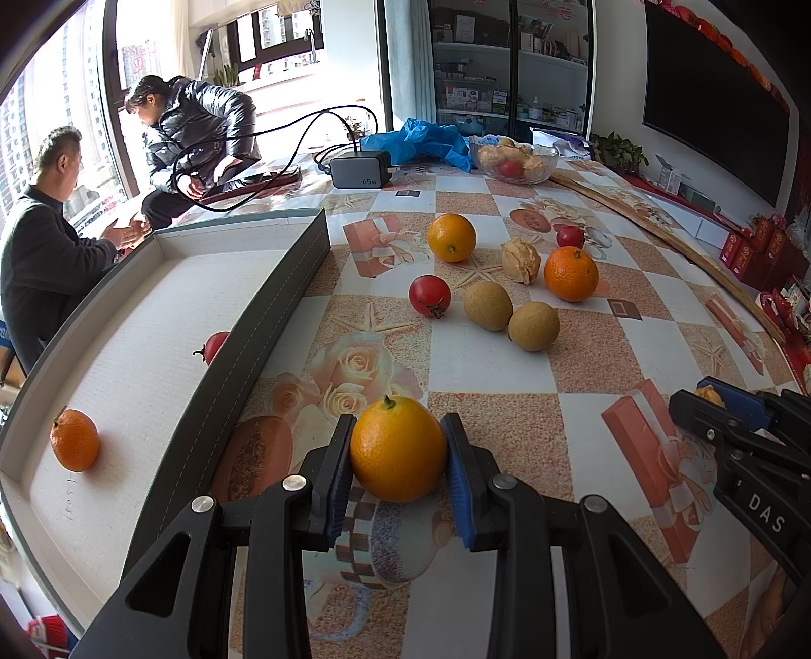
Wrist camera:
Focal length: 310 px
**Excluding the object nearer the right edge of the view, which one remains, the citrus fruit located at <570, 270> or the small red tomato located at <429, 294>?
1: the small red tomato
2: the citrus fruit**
1

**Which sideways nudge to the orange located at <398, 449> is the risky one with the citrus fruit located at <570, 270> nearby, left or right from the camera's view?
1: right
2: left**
1

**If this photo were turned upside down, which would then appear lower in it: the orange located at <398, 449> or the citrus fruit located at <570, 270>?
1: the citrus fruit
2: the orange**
1

